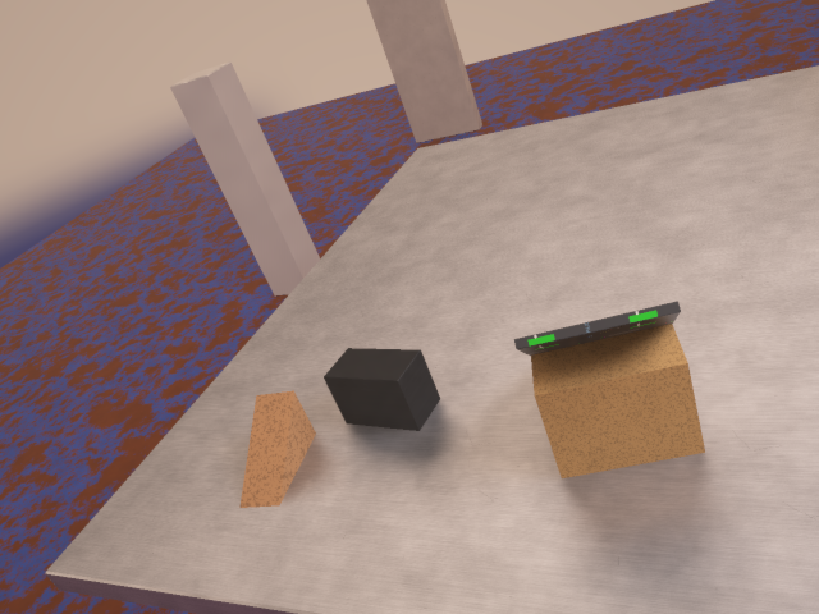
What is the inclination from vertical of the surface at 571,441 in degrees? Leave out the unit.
0

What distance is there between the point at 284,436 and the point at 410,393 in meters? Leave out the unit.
0.137

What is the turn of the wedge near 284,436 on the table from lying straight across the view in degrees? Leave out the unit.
75

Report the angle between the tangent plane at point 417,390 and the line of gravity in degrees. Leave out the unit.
0

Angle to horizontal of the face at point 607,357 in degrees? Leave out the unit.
0

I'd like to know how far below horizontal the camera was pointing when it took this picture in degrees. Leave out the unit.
28

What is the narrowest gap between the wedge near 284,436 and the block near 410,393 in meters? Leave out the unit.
0.035

